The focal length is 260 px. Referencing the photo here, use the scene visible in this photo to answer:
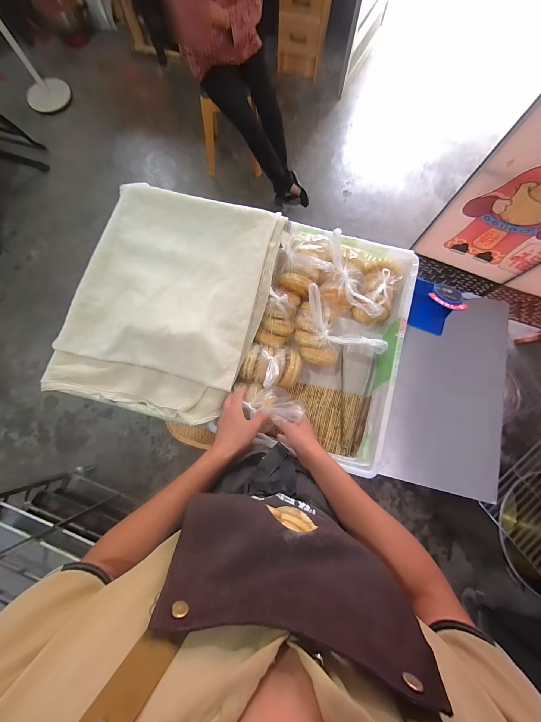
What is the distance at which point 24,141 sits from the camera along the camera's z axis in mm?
1811

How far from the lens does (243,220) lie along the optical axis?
72.5cm

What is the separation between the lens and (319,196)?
6.143ft

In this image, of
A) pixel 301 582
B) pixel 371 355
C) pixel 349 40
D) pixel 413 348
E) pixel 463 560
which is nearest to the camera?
pixel 301 582

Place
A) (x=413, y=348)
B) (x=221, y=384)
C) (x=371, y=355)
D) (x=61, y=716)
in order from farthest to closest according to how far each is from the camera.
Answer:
(x=413, y=348), (x=371, y=355), (x=221, y=384), (x=61, y=716)

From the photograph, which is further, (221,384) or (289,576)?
(221,384)

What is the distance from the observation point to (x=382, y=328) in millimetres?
783

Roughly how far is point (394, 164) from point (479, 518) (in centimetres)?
244.2

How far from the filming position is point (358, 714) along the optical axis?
16.4 cm

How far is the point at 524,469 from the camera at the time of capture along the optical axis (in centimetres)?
106.0

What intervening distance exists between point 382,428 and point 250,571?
452 mm

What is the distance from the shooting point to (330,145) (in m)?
2.03

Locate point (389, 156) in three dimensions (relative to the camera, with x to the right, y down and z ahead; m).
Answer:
(0.933, -1.601, 2.047)

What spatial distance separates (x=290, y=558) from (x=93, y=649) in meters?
0.18

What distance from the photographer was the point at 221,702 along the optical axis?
0.523 ft

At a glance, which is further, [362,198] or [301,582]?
[362,198]

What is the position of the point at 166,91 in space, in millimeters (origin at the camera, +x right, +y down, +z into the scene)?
(-766, -1988, 1930)

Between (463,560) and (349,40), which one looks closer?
(463,560)

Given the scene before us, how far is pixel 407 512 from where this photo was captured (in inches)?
58.40

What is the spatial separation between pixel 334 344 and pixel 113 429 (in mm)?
1408

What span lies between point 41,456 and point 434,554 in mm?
2302

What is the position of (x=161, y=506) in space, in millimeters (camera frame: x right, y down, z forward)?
(-181, 242, 435)

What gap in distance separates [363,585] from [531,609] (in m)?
1.75
